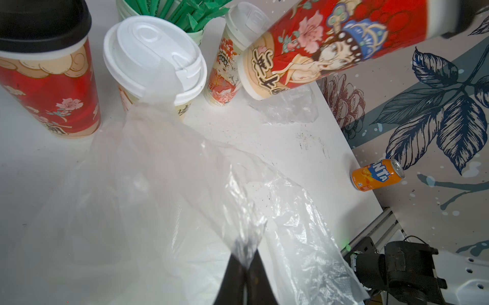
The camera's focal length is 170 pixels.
gripper to the tilted black-lidded red cup at (304, 52): go left or go right?

right

how far in front of the tool tip is the tilted black-lidded red cup at (304, 52), along the approach
Measure in metres. Digits only.

0.114

How far should the fingers shift up or down, in the wrist frame, to be in line with the tilted black-lidded red cup at (304, 52) in metres? Digits only. Use signs: + is down.

-0.091

